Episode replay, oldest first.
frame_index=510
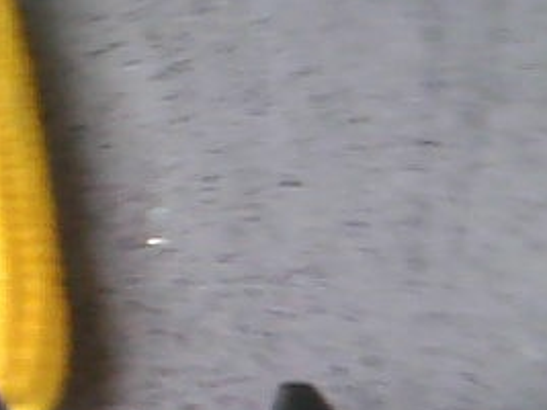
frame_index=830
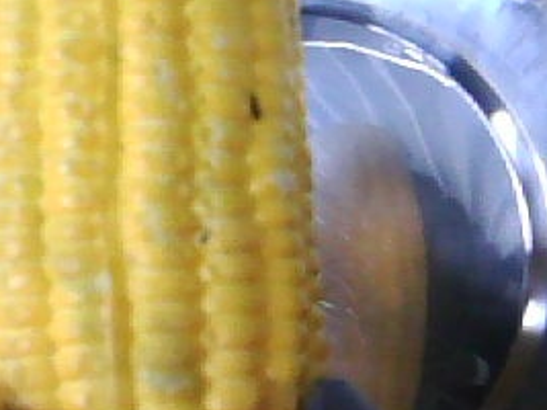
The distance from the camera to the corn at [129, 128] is 11 centimeters.
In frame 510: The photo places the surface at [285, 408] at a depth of 13 centimeters.
